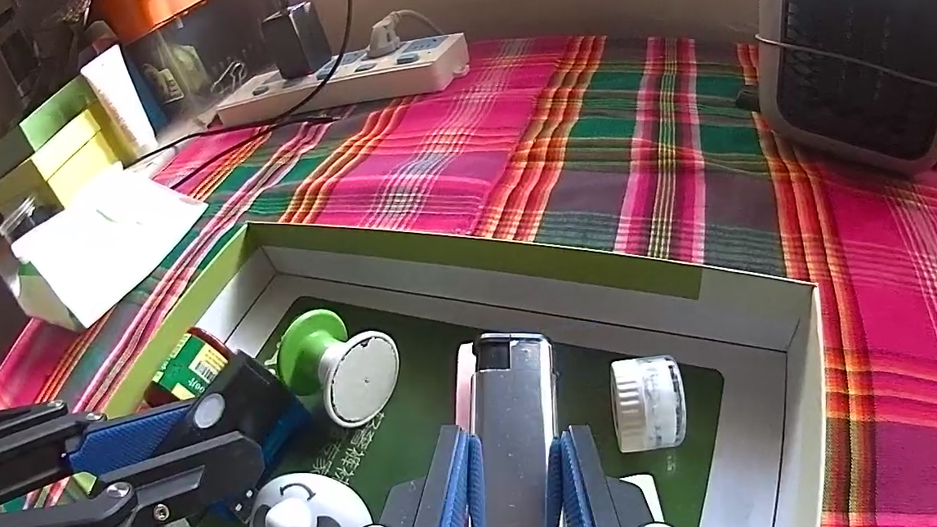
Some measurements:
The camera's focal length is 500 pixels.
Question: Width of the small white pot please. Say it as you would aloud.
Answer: Two centimetres

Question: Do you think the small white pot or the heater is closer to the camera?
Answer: The small white pot

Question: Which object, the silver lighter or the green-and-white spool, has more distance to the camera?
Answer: The green-and-white spool

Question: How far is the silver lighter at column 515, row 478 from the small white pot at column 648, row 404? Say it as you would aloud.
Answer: Four centimetres

